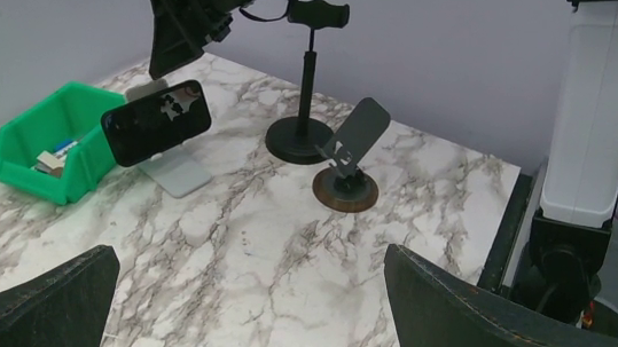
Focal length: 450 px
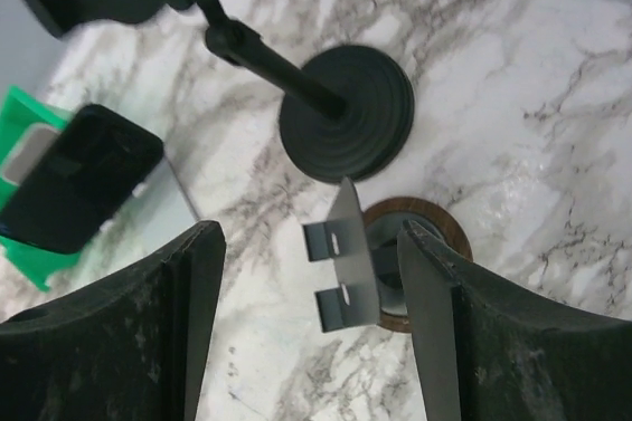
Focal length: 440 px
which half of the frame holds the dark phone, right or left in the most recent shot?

left

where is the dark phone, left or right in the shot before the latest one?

left

